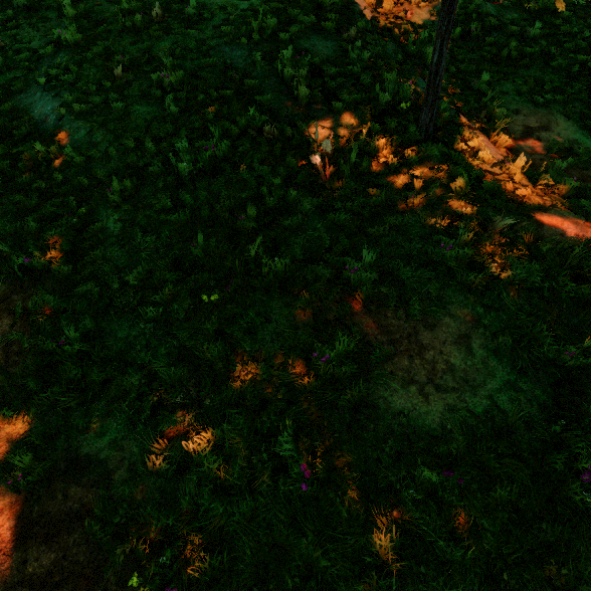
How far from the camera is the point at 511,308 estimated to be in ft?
11.5

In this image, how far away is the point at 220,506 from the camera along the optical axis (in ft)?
9.23

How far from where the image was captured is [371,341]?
138 inches

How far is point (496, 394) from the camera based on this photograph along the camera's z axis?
3.15 meters

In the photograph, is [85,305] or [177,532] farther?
[85,305]

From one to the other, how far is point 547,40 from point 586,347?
29.3ft

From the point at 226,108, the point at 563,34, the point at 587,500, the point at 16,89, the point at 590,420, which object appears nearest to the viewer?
the point at 587,500

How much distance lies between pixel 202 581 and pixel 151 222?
396 centimetres

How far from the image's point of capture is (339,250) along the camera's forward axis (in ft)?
13.7

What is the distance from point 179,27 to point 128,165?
4207mm

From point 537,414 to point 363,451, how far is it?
1.69 m

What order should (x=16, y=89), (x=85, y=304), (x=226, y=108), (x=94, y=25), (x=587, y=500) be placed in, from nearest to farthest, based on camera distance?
(x=587, y=500), (x=85, y=304), (x=226, y=108), (x=16, y=89), (x=94, y=25)

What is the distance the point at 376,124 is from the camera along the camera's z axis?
531cm

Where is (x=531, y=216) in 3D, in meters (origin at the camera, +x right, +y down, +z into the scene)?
(3.09, -1.04, 4.21)

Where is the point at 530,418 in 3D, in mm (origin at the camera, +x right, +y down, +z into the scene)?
(2208, 1158, 3050)

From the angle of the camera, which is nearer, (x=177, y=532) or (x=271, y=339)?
(x=177, y=532)

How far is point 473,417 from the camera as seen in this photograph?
303 centimetres

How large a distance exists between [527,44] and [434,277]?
322 inches

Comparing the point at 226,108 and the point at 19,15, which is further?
the point at 19,15

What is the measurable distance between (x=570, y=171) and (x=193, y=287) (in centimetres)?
684

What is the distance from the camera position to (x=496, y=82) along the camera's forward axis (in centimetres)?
744

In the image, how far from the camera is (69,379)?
360 centimetres

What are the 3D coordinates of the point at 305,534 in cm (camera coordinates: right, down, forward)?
(8, 197, 268)
